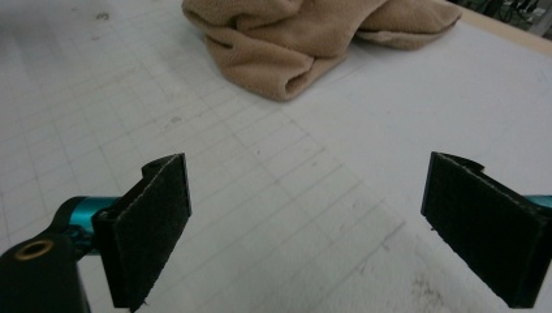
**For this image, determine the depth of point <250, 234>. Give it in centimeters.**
18.1

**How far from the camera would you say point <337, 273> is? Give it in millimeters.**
165

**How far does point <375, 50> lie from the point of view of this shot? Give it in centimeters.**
30.3

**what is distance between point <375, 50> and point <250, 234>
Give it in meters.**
0.239

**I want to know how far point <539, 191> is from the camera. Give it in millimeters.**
195

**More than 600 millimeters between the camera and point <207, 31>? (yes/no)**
no

